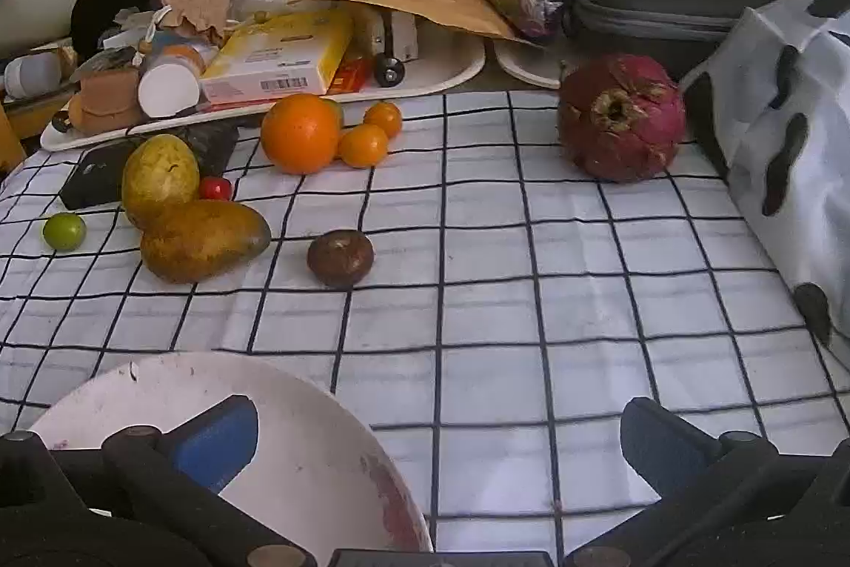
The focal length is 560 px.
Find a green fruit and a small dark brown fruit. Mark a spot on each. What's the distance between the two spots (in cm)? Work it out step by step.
Green fruit: at (63, 230), depth ≈ 31.6 cm
Small dark brown fruit: at (338, 257), depth ≈ 27.4 cm
Gap in the image plane ≈ 20.9 cm
Depth gap = 31.6 - 27.4 = 4.2 cm
Total distance = √(gap in the image plane² + depth gap²) = √(20.9² + 4.2²) = 21.3 cm
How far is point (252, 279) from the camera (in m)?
0.291
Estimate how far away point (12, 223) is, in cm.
35.4
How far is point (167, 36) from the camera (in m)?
0.410
